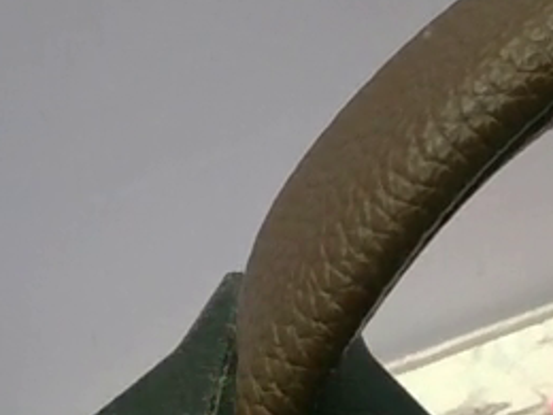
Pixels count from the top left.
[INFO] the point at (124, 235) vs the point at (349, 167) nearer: The point at (349, 167).
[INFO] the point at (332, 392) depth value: 9.3cm.
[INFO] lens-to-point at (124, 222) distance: 68.8cm.
